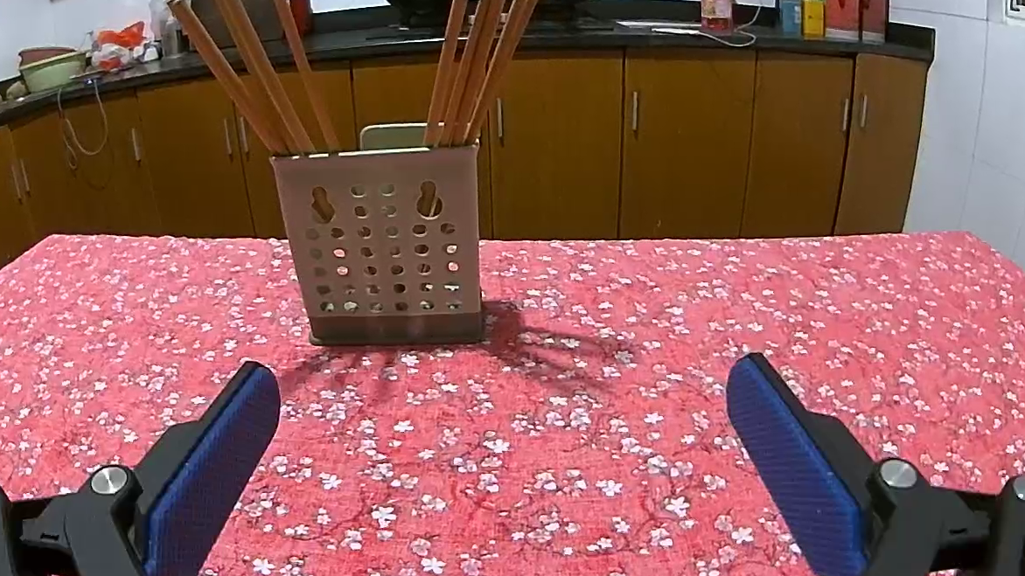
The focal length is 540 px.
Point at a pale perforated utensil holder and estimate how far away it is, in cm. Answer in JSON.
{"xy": [381, 225], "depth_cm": 34.0}
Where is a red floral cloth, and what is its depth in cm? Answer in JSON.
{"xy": [517, 552], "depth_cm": 21.3}
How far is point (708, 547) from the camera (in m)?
0.20
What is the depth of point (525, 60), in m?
1.43
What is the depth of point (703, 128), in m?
1.51
